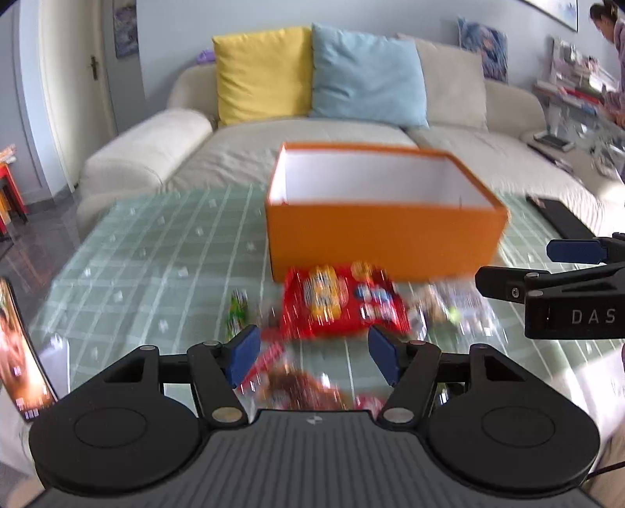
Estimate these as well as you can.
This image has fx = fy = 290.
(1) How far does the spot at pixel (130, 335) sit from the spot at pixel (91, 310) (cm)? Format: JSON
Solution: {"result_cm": 9.8}
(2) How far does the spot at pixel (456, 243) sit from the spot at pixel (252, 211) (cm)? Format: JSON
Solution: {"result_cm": 33.7}
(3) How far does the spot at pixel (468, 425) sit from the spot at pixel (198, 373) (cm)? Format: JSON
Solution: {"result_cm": 7.4}
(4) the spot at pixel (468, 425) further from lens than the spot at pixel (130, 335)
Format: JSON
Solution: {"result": false}
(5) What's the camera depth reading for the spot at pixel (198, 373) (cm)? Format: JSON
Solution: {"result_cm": 7.8}
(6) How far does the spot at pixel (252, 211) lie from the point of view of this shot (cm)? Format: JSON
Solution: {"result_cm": 49.9}
